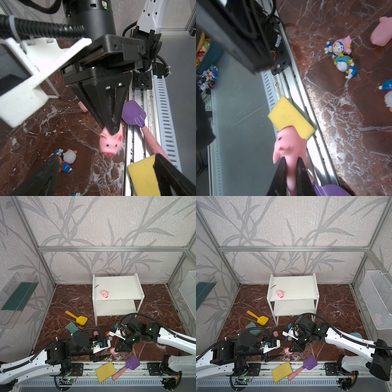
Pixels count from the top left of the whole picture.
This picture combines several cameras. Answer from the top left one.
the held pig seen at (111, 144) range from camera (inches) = 5
